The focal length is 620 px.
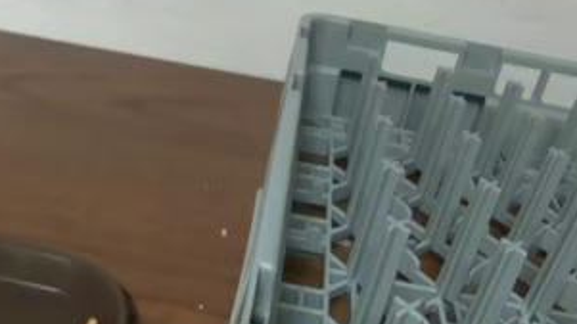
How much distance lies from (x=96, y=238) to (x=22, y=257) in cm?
5.0

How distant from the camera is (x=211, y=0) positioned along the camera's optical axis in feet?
1.919

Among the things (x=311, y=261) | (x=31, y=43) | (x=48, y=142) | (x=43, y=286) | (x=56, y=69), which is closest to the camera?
(x=43, y=286)

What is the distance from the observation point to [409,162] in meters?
0.495

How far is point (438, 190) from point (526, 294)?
103 millimetres

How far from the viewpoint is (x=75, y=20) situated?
1.974 ft

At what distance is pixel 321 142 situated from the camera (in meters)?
0.492

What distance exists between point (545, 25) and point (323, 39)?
225mm

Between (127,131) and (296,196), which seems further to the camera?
(127,131)

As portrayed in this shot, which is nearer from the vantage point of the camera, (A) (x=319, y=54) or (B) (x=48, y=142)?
(B) (x=48, y=142)

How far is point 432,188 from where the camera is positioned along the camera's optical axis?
0.459 metres

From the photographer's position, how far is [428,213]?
44.7 cm

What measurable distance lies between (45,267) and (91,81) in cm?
25.6

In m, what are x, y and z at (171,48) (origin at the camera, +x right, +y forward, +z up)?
(-0.115, 0.610, 0.111)

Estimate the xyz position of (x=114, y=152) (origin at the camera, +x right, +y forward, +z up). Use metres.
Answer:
(-0.129, 0.457, 0.007)

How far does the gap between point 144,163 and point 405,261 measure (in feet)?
0.649

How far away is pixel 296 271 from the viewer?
0.358 m

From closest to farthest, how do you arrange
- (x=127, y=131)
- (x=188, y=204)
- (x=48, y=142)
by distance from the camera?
(x=188, y=204)
(x=48, y=142)
(x=127, y=131)

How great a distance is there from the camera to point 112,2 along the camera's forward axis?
23.28 inches

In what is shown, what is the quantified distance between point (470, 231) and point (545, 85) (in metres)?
0.223

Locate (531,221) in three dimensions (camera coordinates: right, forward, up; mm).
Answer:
(164, 420, -40)

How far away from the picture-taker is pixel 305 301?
33.2 cm

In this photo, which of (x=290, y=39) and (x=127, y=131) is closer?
(x=127, y=131)
